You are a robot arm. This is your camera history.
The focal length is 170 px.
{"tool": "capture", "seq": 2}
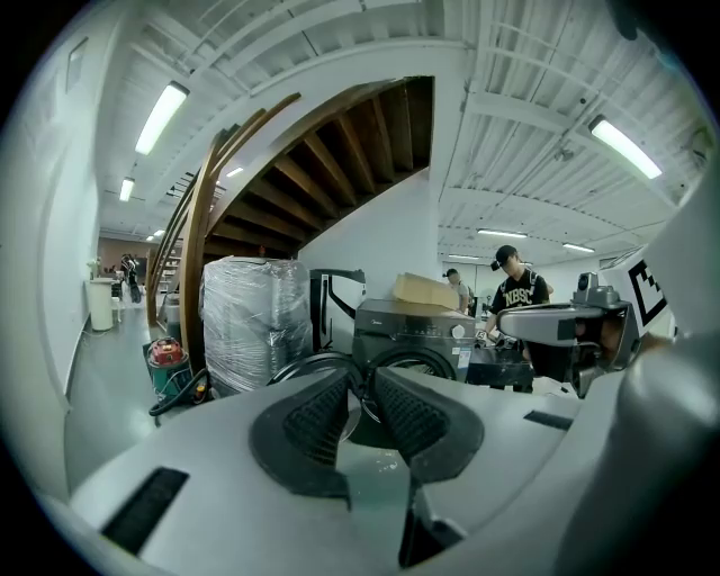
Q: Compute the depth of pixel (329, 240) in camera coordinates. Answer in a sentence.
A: I'd estimate 84.9 in.
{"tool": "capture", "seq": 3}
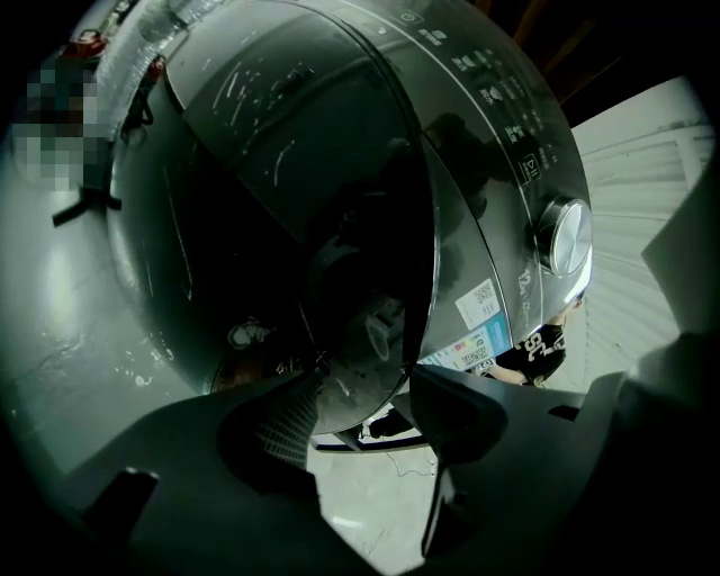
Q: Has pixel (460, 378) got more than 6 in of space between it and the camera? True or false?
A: false
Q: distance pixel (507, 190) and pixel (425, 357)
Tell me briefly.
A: Around 5.7 in.
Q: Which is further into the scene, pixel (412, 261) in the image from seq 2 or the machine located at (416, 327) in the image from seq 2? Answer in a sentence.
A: Pixel (412, 261) in the image from seq 2 is farther.
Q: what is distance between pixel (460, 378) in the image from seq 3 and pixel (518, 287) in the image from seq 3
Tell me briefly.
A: Best guess: 4.2 in.
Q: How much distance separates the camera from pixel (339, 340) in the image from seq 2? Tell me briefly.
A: Estimated at 61.9 in.
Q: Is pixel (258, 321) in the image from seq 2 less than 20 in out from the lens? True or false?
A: false
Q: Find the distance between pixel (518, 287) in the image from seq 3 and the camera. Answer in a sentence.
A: It's about 4.3 in away.
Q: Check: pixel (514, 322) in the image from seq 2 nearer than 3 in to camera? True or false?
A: false
